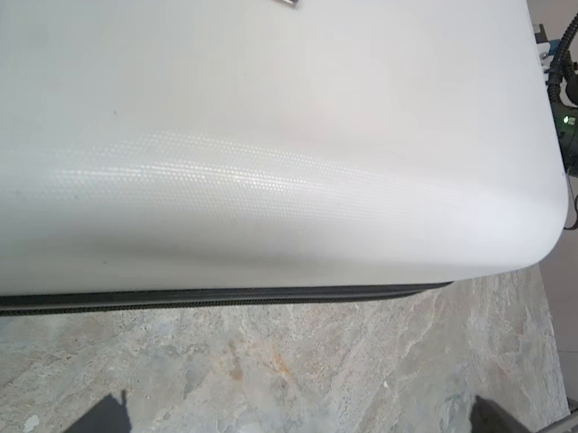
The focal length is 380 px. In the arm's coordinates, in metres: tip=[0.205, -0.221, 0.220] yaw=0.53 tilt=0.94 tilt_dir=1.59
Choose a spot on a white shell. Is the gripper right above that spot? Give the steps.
White shell: pixel (214, 105)
Going straight down, the gripper lands at: (120, 365)
Offset right in the image ≈ -0.024 m (as if seen from straight overhead; perspective puts the point's pixel right of the landing spot)
Offset up in the image ≈ 0.077 m
Image right, in the arm's axes = (cos(yaw), sin(yaw)) = (cos(0.53), sin(0.53)) = (0.863, 0.506)
Image up, in the arm's axes = (-sin(yaw), cos(yaw)) = (-0.506, 0.863)
Move = offset right * image right + offset up * image up = -0.024 * (0.863, 0.506) + 0.077 * (-0.506, 0.863) = (-0.060, 0.054) m
Goal = tip + move = (0.205, -0.221) + (-0.060, 0.054) = (0.145, -0.167) m
Length of the move = sqrt((-0.060)^2 + 0.054^2) = 0.081 m
Lined up (within 0.02 m)? 0.081 >= 0.02, so no
